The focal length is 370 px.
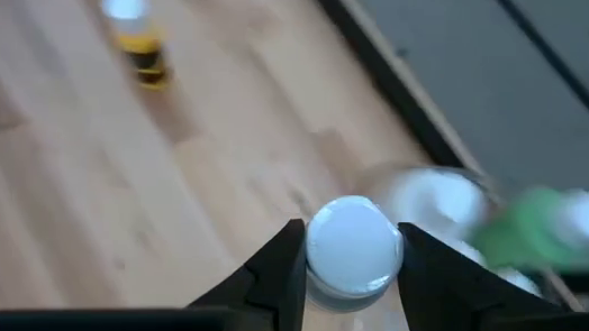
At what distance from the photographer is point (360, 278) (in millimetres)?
91

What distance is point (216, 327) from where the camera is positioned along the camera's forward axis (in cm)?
3.6

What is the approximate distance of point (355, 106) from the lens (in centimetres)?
39.5

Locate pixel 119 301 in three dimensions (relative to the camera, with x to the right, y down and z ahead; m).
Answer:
(-0.144, 0.112, 0.307)

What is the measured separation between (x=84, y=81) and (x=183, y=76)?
0.298 feet

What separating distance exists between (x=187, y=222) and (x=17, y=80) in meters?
0.208

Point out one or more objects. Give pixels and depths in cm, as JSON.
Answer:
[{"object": "tiny white-capped paint bottle", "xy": [351, 249], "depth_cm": 9.4}]

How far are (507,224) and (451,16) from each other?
1658 millimetres

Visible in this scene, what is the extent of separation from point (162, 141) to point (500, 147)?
4.729ft

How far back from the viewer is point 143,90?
1.212 ft

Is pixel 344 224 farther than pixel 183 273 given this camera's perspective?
No

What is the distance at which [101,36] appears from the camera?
0.382 m

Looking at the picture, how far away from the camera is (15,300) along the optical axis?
11.76 inches

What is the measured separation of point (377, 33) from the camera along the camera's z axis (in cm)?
43.0

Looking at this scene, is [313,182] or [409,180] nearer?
[409,180]

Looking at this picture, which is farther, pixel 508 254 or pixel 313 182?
pixel 313 182

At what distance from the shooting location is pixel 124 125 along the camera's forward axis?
1.167 feet

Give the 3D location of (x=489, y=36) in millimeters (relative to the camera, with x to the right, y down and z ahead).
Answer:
(887, -588, 1610)
